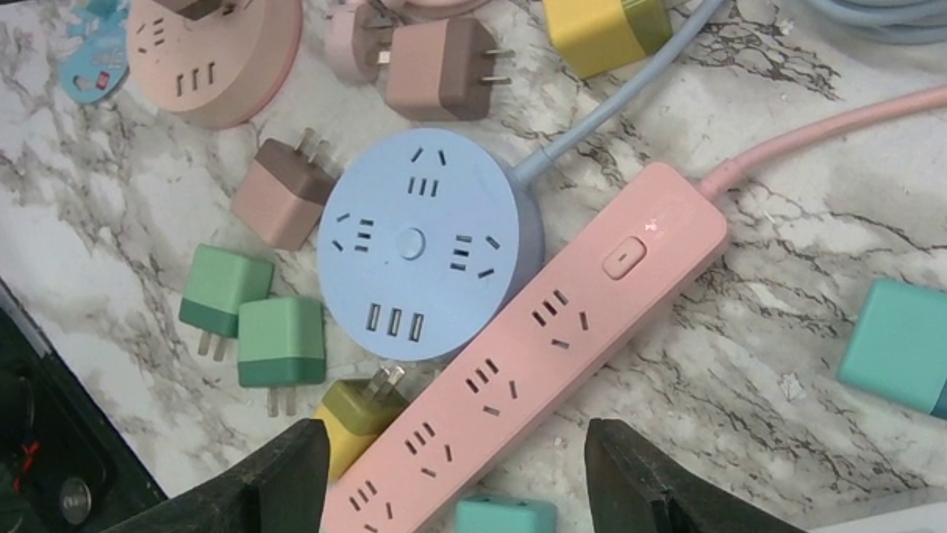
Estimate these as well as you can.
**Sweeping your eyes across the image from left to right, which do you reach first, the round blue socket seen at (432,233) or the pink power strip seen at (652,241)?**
The round blue socket

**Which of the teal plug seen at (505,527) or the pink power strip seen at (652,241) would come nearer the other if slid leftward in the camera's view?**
The pink power strip

